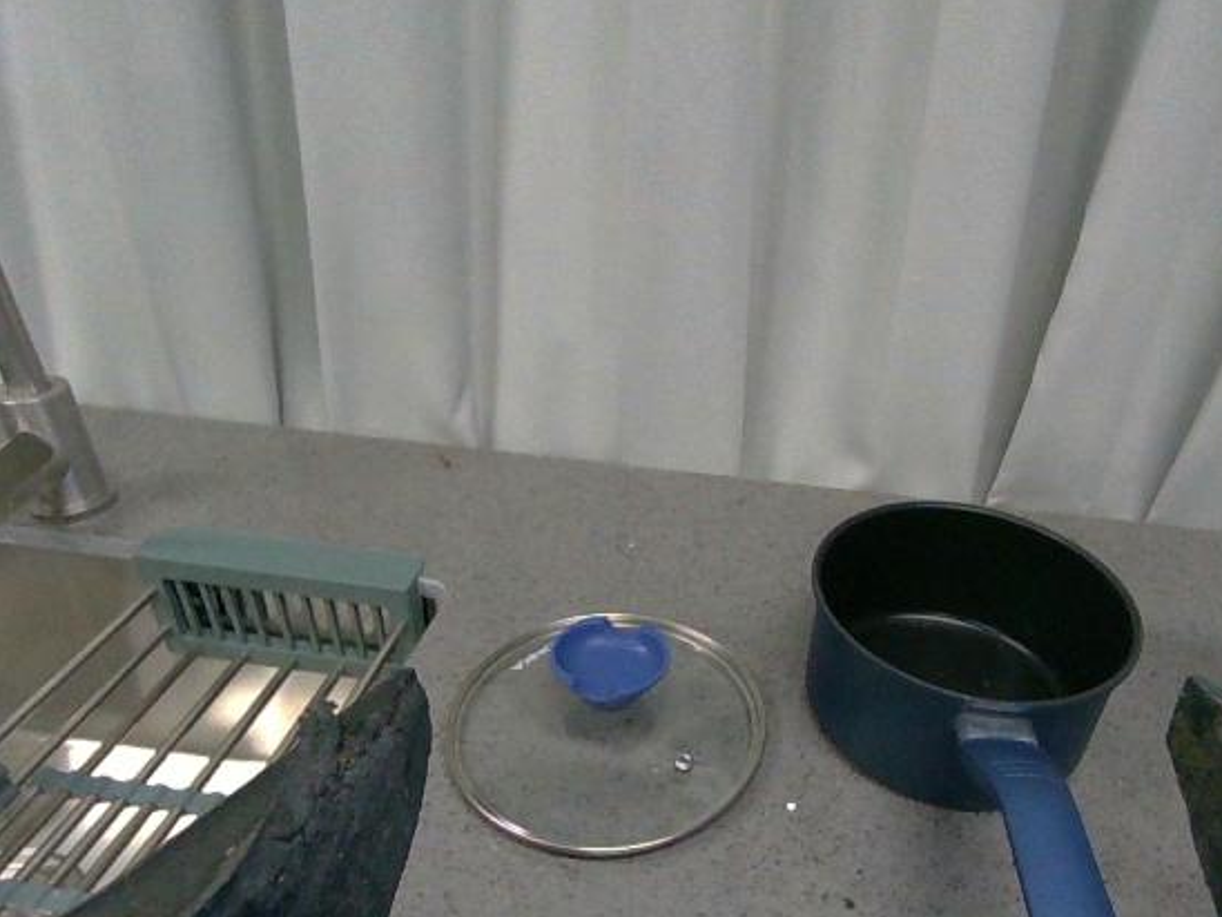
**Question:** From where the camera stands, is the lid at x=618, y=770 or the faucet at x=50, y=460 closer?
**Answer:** lid

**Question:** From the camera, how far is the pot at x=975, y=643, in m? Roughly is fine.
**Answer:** 0.55

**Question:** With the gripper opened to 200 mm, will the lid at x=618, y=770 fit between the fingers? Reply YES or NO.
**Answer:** YES

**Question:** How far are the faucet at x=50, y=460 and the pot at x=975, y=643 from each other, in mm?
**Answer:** 607

